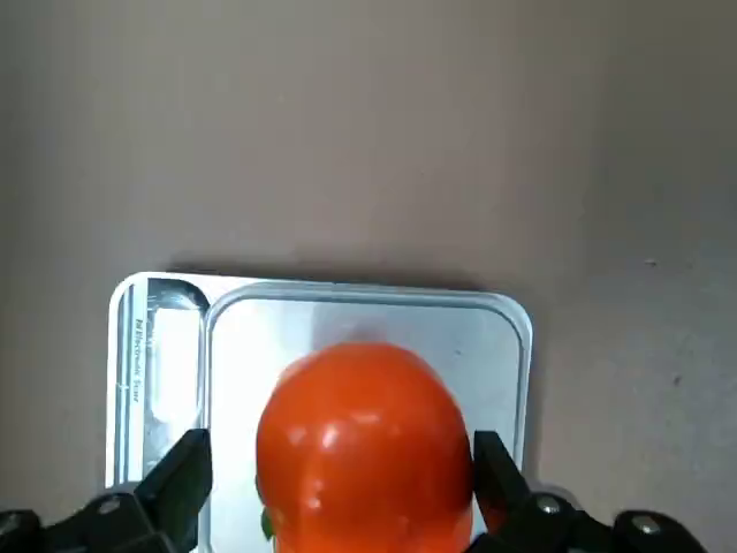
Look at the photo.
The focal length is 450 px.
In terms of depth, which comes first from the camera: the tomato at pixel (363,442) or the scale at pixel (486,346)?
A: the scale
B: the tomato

B

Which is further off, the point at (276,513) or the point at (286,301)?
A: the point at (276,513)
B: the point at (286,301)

B

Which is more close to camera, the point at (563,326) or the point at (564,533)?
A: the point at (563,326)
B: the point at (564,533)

B

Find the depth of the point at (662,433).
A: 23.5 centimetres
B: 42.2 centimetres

A

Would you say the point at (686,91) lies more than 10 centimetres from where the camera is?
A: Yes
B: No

A

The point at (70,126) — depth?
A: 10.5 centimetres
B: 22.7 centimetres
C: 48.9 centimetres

B

